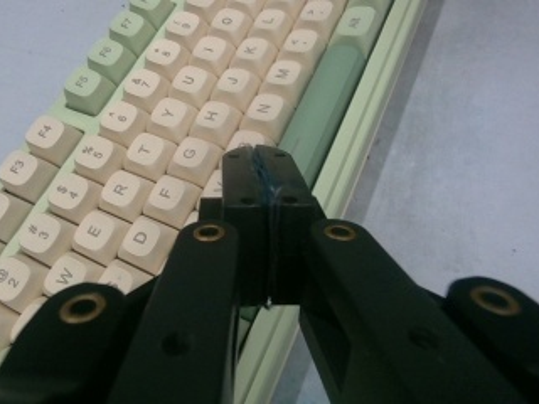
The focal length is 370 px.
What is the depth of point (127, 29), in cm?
17.4
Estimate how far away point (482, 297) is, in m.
0.06
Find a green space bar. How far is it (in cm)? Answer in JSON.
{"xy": [314, 122], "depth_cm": 13.8}
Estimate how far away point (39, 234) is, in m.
0.14
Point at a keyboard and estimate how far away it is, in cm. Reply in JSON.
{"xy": [211, 76], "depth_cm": 16.0}
